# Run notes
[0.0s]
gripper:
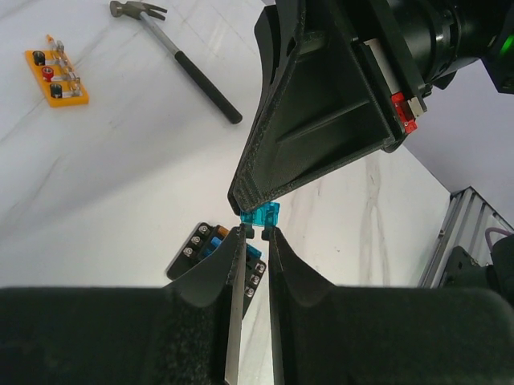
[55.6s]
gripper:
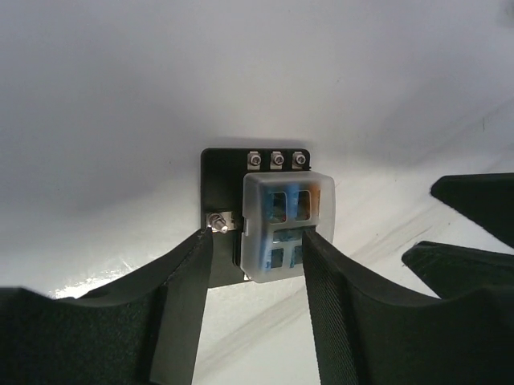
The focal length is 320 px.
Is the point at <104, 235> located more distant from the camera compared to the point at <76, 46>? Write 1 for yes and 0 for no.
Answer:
1
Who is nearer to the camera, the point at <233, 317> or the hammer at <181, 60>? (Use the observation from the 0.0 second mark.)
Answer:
the point at <233, 317>
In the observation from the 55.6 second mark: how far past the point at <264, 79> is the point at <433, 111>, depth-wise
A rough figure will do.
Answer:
~0.06 metres
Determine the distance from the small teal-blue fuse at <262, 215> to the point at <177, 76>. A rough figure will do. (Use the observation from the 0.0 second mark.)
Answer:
~0.35 metres
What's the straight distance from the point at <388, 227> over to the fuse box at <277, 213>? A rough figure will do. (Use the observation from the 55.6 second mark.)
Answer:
~0.13 metres
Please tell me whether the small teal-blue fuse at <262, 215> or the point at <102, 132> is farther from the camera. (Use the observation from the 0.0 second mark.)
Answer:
the point at <102, 132>
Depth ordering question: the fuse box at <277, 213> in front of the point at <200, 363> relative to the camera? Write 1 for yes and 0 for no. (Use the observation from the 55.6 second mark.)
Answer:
1
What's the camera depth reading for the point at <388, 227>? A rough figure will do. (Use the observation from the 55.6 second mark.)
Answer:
~0.26 metres
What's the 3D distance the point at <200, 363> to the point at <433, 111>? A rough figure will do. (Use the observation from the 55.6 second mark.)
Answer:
~0.26 metres
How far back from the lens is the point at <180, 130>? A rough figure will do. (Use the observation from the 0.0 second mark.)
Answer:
~0.39 metres
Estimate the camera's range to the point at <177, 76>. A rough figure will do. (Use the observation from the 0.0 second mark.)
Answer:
~0.43 metres
